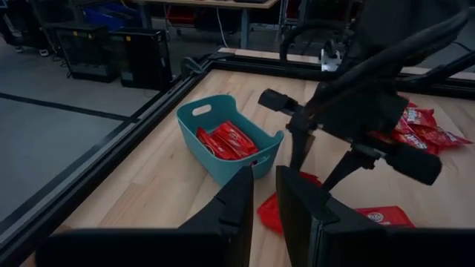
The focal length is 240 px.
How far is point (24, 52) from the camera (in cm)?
312.1
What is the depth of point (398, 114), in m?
0.193
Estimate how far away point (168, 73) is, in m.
2.317
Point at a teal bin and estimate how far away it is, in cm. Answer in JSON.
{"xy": [221, 112], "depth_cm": 38.7}
